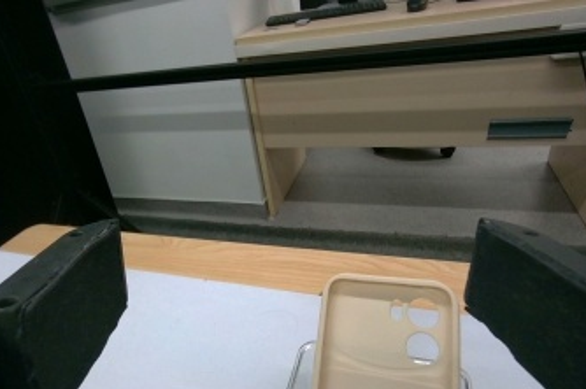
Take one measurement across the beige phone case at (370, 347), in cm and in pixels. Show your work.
Physical span ≈ 8.1 cm
Edges: (318, 347), (458, 347)
Span in the image = 458 - 318 = 140 px
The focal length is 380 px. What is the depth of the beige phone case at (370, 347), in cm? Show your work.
Distance = focal length * physical span / span in the image = 380 * 8.1 / 140 = 22.0 cm
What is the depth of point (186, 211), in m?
1.826
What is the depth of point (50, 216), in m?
1.557
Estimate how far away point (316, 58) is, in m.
0.957
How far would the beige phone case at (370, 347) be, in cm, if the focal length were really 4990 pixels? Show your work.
Distance = focal length * physical span / span in the image = 4990 * 8.1 / 140 = 288.7 cm
